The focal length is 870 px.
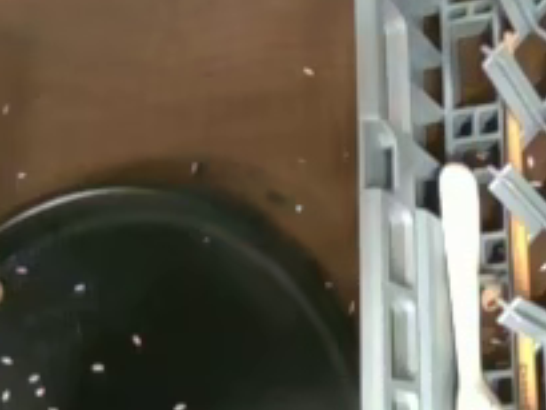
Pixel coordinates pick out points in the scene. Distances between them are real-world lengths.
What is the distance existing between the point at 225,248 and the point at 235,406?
0.09 m

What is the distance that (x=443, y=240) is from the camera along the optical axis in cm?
38.7

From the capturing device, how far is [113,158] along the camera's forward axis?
0.56 meters

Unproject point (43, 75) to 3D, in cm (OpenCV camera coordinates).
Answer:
(-14.5, -8.5, 61.1)

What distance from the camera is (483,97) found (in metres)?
0.44

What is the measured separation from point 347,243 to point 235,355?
0.279 ft

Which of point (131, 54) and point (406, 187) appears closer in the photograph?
point (406, 187)

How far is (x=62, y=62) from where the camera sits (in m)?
0.61

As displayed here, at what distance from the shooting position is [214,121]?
53.4cm

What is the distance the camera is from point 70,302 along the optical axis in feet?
1.78

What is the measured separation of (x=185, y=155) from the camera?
538mm

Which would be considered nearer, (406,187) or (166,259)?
(406,187)

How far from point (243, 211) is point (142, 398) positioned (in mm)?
117

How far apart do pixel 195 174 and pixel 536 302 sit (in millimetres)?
223

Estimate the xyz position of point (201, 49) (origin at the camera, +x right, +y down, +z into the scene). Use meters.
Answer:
(-0.041, -0.096, 0.554)

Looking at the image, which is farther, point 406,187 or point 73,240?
point 73,240

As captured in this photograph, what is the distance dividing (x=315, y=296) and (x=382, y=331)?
4.76 inches

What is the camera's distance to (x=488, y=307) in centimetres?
40.7

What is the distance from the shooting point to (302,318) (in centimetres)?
46.4

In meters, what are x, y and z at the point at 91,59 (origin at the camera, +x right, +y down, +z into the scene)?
(-0.112, -0.094, 0.595)

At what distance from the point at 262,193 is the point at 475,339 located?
0.542 feet
